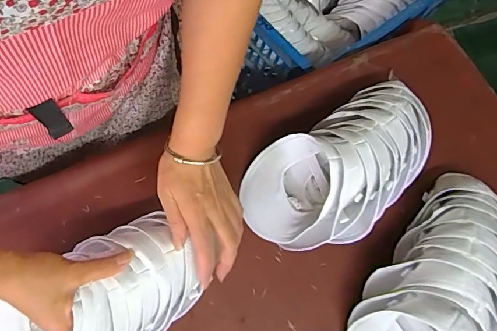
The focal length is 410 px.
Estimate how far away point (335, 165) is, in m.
0.503
